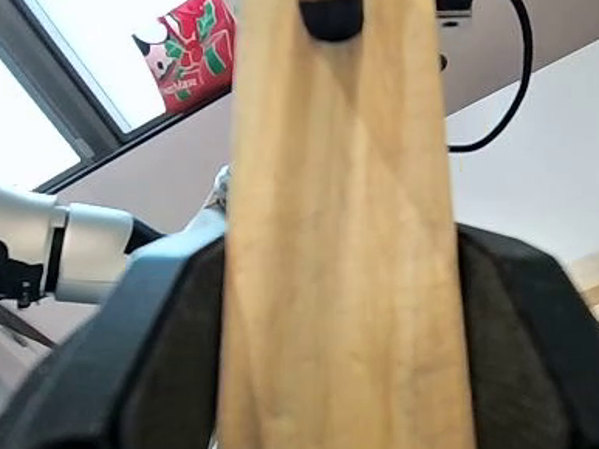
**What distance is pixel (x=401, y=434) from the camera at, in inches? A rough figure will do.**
Around 3 in.

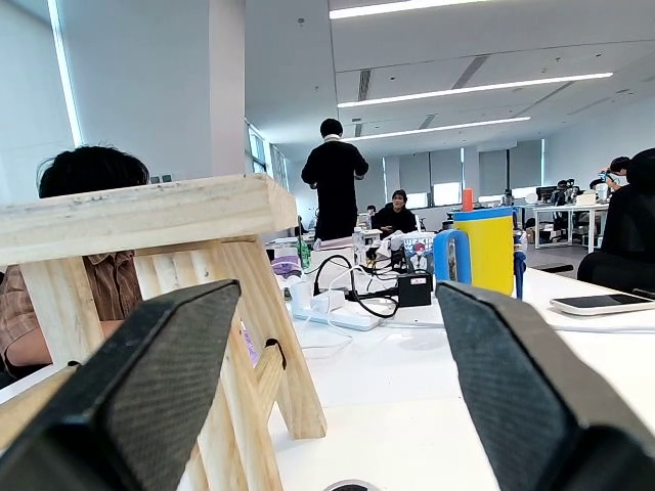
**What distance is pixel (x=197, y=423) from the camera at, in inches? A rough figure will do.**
Around 3 in.

